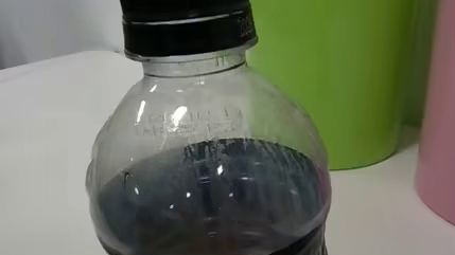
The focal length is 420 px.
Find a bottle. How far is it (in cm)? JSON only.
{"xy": [211, 211], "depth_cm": 9.6}
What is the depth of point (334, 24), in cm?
31.1
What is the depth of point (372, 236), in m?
0.293
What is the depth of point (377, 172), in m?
0.371
